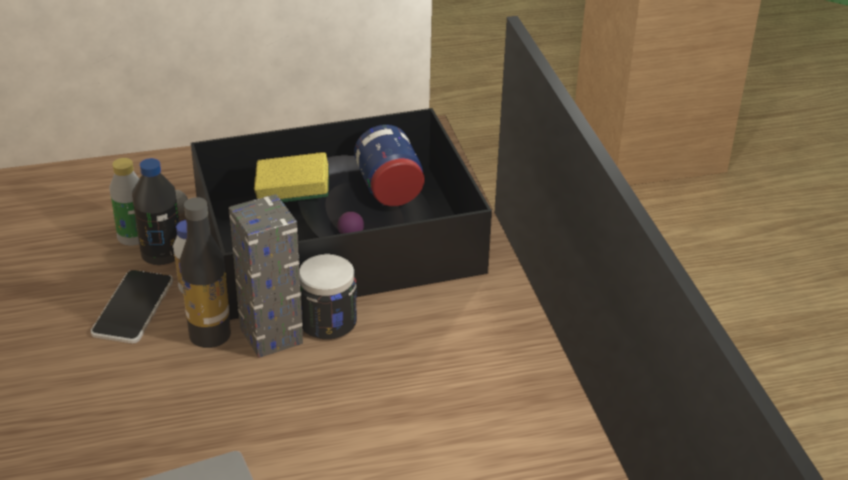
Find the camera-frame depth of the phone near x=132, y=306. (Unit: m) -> 1.88 m, roughly.
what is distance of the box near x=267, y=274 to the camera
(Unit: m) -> The box near x=267, y=274 sits about 1.72 m away.
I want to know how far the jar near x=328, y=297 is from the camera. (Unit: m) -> Roughly 1.79 m.
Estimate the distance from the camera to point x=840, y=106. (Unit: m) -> Roughly 3.84 m from the viewpoint.
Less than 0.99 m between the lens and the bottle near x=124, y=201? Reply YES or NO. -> NO
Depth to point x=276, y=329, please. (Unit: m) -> Approximately 1.79 m.
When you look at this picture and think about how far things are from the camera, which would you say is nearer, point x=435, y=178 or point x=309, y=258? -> Point x=309, y=258, it seems.
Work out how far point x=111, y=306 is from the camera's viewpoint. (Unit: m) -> That's 1.87 m.
